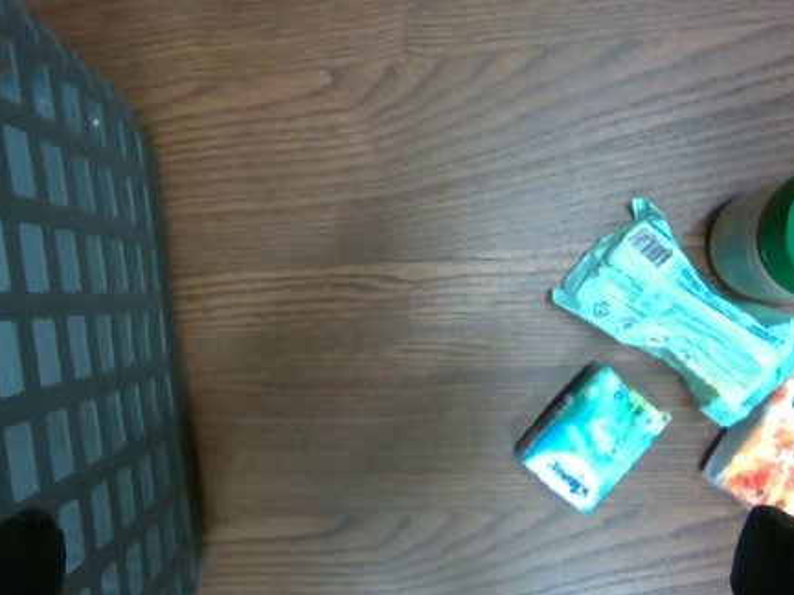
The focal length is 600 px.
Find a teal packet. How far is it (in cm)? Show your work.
Location: (732, 346)
Edges: (597, 244), (782, 381)
Size in pixels = √((782 − 597)² + (381 − 244)²) = 230 px
Physical size ≈ 12.3 cm
Distance from the camera = focal length × physical size / size in pixels = 600 × 12.3 / 230 = 32.1 cm
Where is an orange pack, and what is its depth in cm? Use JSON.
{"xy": [772, 465], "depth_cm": 33.0}
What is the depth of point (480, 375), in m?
0.37
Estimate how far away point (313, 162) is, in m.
0.38
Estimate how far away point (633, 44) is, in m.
0.35
